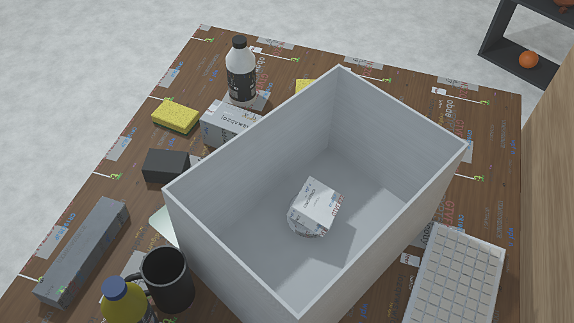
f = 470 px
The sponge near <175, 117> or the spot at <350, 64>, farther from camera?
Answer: the spot at <350, 64>
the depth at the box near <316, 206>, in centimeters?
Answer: 81.1 cm
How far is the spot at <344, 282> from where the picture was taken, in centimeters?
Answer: 62.0 cm
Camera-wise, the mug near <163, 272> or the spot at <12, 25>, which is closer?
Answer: the mug near <163, 272>
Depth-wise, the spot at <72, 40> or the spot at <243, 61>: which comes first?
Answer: the spot at <243, 61>
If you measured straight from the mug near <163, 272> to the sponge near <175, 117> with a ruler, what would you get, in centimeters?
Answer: 35.5 cm
